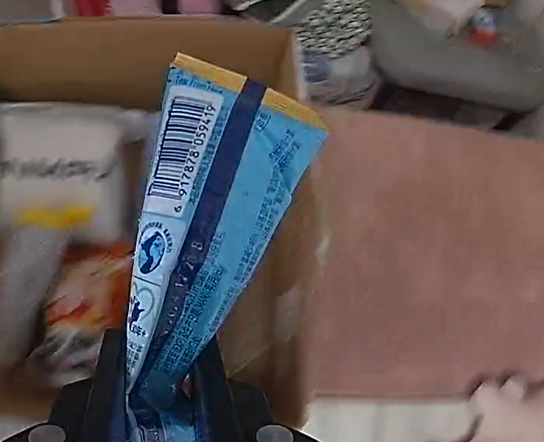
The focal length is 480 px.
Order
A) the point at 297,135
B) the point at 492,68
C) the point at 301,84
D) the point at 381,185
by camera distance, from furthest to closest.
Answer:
the point at 492,68 > the point at 381,185 > the point at 301,84 > the point at 297,135

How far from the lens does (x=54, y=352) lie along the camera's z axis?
0.25 metres

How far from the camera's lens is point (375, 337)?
1.098 ft

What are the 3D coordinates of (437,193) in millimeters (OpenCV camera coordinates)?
(138, -22, 381)

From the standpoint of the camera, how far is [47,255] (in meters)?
0.26

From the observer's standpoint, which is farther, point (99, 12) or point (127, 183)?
point (99, 12)

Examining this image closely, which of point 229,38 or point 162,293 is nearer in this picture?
point 162,293

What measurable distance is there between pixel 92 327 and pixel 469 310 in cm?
27.9

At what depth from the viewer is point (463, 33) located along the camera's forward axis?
2.634 ft

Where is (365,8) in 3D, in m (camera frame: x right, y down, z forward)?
(0.188, -0.381, 0.808)

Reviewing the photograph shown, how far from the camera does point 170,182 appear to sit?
3.74 inches

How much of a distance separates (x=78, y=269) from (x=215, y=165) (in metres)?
0.21

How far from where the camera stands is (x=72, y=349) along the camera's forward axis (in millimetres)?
256

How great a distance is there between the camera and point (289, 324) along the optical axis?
261 millimetres

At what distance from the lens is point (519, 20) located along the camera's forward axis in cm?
85.1

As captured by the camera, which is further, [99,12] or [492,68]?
[99,12]

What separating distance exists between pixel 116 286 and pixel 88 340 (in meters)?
0.04

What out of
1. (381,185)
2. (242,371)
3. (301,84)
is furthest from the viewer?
(381,185)

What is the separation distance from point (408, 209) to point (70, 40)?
10.87 inches

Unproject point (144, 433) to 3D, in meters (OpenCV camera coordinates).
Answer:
(-0.028, 0.050, 0.102)

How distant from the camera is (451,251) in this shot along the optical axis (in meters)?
0.37

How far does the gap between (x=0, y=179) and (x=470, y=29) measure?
0.83m

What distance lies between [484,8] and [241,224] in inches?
37.86
